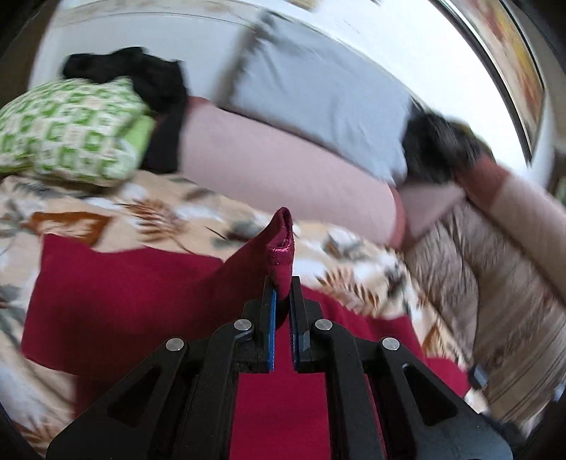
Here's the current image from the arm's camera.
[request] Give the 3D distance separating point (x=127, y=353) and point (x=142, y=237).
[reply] 21.1 centimetres
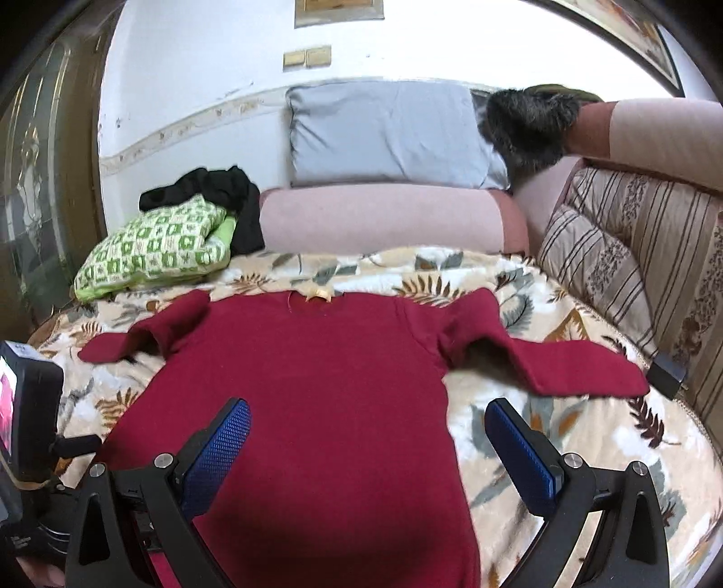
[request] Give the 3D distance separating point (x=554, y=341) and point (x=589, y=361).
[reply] 8.1 centimetres
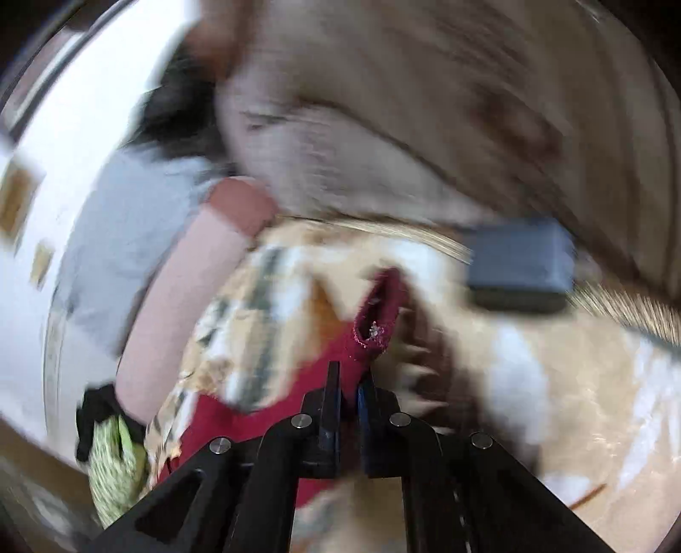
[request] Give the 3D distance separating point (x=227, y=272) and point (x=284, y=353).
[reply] 30.0 centimetres
